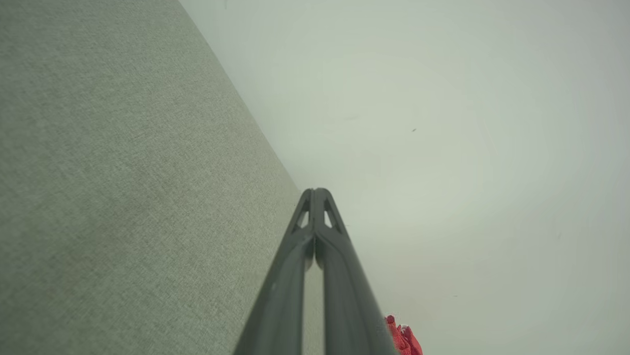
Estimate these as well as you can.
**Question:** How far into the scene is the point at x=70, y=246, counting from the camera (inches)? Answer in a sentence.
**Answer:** From the lens, the point at x=70, y=246 is about 4.7 inches away.

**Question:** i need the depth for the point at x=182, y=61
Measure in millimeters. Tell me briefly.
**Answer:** The depth of the point at x=182, y=61 is 253 millimeters.

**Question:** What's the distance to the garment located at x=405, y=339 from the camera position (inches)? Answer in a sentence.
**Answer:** The estimated depth of the garment located at x=405, y=339 from the camera is 18.8 inches.

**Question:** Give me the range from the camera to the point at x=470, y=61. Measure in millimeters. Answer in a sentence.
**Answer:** From the lens, the point at x=470, y=61 is about 451 millimeters away.

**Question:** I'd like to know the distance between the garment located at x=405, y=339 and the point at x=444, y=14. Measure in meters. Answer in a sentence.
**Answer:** The actual distance between the garment located at x=405, y=339 and the point at x=444, y=14 is close to 0.600 meters.

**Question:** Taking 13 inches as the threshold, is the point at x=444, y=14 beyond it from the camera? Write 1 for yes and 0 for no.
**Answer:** 1

